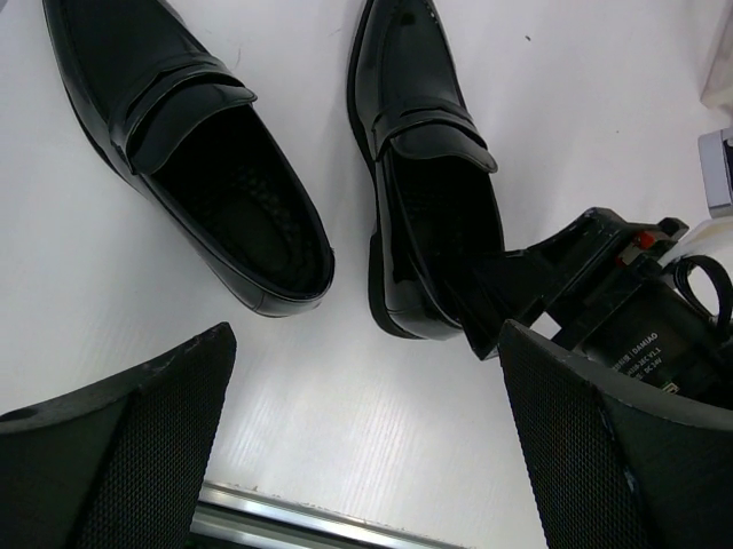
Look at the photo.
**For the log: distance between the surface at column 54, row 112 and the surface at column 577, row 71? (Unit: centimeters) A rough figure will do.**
46 cm.

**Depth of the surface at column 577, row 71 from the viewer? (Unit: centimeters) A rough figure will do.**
45 cm.

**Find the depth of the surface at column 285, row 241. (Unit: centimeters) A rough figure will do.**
31 cm.

